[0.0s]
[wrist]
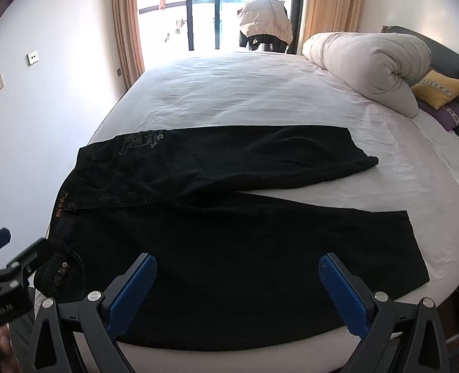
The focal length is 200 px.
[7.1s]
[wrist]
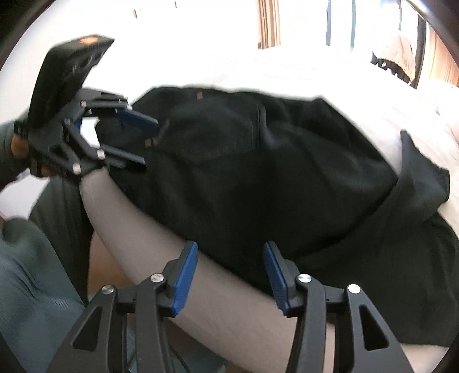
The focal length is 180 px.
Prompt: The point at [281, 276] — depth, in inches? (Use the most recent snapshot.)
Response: It's roughly 3.0 in from the lens.

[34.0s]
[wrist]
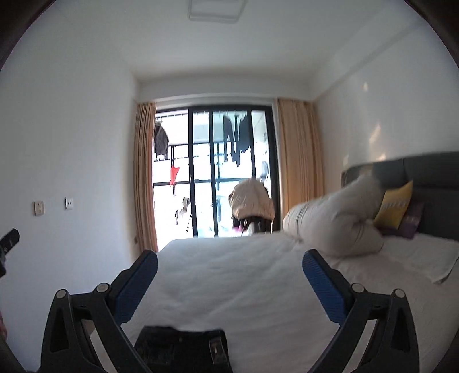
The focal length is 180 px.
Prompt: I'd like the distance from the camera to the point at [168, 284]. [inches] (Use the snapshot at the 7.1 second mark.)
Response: Somewhere near 2.8 in.

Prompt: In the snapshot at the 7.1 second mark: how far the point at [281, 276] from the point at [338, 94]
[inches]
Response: They're about 14.3 in apart.

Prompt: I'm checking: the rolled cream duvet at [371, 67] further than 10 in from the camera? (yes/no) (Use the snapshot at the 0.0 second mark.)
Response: yes

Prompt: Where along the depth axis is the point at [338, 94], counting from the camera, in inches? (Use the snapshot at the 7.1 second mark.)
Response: Close to 10.2 in.

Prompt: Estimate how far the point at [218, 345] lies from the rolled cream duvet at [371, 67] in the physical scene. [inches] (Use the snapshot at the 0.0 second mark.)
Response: 45.9 in or so.

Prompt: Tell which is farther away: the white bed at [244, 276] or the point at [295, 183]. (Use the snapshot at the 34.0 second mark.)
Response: The farther one is the point at [295, 183].

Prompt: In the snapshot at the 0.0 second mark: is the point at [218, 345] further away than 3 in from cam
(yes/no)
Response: yes

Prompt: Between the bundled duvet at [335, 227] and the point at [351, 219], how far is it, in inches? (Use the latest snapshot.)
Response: ~4.5 in

